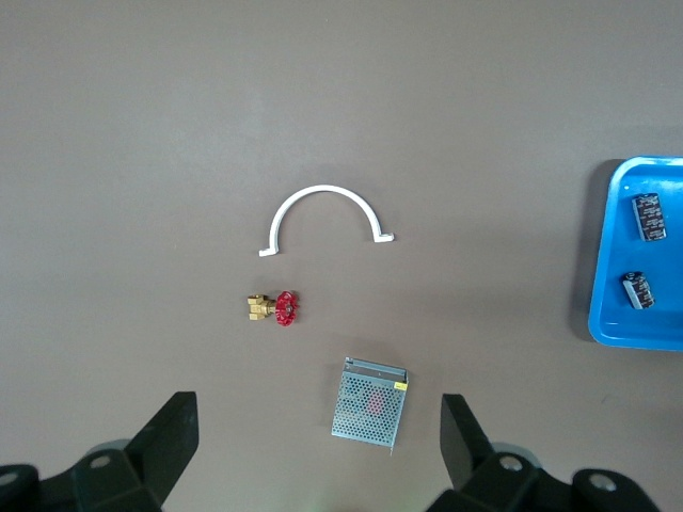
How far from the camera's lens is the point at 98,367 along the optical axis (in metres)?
0.696

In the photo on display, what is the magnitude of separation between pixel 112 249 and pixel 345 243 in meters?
0.373

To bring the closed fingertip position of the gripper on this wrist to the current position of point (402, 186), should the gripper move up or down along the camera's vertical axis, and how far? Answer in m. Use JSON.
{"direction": "up", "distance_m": 0.170}

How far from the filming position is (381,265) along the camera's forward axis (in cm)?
62.2

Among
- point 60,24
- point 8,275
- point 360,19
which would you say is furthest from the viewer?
point 8,275

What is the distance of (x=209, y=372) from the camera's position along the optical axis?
2.231ft

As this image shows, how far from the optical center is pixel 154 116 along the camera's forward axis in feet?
2.011

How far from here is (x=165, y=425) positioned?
125 millimetres

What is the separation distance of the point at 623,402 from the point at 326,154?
587 millimetres

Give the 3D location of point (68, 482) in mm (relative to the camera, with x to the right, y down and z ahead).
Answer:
(-68, 55, 101)

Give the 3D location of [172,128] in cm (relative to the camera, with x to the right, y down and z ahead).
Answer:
(-25.7, -19.7, 61.4)

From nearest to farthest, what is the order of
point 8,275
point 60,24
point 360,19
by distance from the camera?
point 360,19, point 60,24, point 8,275

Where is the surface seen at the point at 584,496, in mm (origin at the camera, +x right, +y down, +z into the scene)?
(54, 53, 92)

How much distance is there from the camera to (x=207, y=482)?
71.8cm

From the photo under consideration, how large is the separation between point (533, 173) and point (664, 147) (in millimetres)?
174

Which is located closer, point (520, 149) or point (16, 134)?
point (520, 149)

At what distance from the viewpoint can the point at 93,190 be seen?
64.2cm

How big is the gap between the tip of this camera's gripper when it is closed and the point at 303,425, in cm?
56.1

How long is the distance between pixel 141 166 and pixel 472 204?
0.499m

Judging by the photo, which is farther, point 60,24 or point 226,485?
point 226,485

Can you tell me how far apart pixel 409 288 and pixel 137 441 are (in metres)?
0.532

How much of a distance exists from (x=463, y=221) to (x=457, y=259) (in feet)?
0.187

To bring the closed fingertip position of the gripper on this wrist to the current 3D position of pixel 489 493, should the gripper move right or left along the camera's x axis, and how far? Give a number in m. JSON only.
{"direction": "right", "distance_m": 0.042}

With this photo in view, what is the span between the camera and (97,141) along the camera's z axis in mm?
627

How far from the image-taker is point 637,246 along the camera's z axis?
58.2 centimetres

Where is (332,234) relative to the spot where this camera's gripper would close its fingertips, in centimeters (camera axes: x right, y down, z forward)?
(-0.8, -10.2, 45.7)
